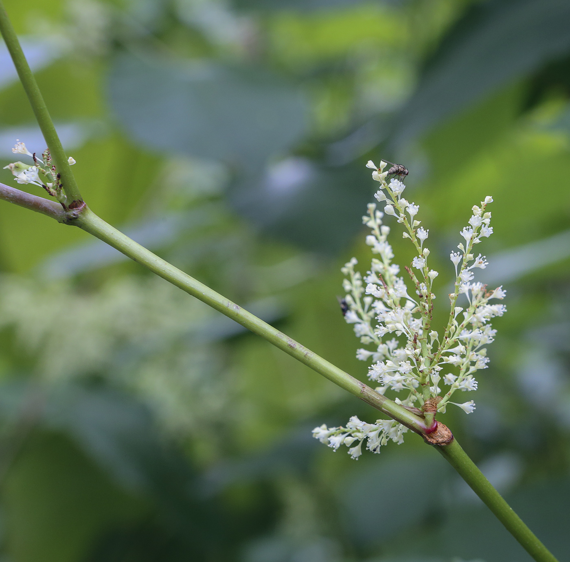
[request] Give the depth of the blurred leaf near (207, 109) relative to the camera. Measure in centimetres. Answer in JSON.
[reply] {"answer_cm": 45.3}
[request] I need the depth offset of the surface at (24, 435) relative to the green flower stem near (243, 319), please. Measure in centimetres. Answer in JSON.
[reply] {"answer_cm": 34.5}
[request] Say how far the green flower stem near (243, 319) is from the blurred leaf near (207, 109). Measure in centimetres. Answer in JSON.
[reply] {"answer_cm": 29.4}
[request] So how far away from us is the surface at (117, 432) in this picture? Measure in centimetres. Answer in JSON.
[reply] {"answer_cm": 52.8}
[request] What distance is the surface at (207, 424) from the camera at? Measure in centimetres. Answer in JSON.
[reply] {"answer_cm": 53.4}
[request] Please compute the straight-line distance between the surface at (207, 424) and the surface at (117, 432). Measure in centimetres. Answer in JSON.
[reply] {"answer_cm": 5.4}
